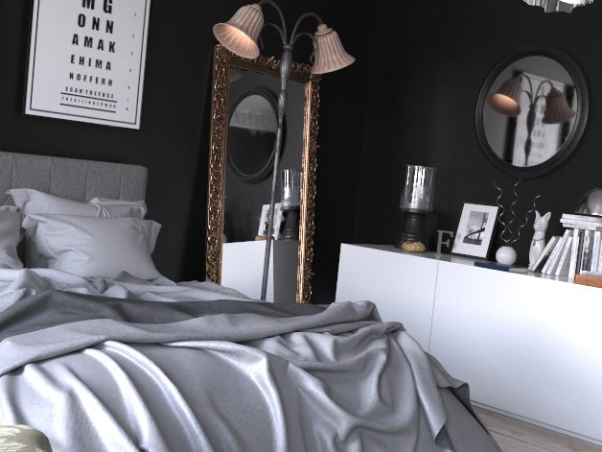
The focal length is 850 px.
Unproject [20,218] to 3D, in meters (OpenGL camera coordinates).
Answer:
(-1.52, 0.04, -4.71)

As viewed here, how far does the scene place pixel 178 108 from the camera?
5.83 meters

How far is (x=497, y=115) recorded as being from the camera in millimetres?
5984

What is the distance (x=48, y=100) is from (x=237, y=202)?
4.96 feet

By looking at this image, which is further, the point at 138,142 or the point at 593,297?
the point at 138,142

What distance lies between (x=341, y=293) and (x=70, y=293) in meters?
3.21

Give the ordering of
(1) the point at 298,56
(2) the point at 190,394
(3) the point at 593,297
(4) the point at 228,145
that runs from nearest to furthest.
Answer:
(2) the point at 190,394, (3) the point at 593,297, (4) the point at 228,145, (1) the point at 298,56

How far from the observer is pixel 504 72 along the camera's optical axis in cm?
596

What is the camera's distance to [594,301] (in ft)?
15.4

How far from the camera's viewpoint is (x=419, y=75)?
260 inches

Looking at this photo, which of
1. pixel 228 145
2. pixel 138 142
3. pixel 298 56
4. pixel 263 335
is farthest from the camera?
pixel 298 56

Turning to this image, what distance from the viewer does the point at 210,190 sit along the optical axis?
593cm

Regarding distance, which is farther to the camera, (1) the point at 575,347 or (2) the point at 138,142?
(2) the point at 138,142

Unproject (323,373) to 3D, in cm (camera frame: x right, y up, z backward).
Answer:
(9, -57, -325)

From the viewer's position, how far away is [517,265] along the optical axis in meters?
5.85

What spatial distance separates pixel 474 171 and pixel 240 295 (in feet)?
8.32

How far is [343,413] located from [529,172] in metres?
3.18

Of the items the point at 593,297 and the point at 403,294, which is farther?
the point at 403,294

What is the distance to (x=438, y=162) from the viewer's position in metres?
6.41

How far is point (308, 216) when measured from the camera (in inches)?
257

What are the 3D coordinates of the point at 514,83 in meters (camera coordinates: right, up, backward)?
(1.49, 0.99, -5.89)

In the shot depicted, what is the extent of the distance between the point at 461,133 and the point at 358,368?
3325 millimetres

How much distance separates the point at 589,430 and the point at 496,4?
3.09 metres
